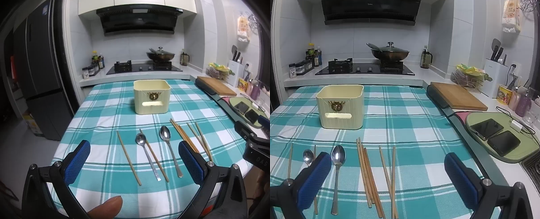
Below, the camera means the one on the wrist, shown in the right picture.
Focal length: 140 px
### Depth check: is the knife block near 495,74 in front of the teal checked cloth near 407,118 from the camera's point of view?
no

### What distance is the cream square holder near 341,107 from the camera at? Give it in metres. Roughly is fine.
0.41 m or so.

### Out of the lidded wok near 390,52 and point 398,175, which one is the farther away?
The lidded wok near 390,52, it's more distant.

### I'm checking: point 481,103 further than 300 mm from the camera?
yes

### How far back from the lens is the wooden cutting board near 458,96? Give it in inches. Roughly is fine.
The depth is 26 in.

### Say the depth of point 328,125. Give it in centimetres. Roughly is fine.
The camera is 43 cm from point 328,125.

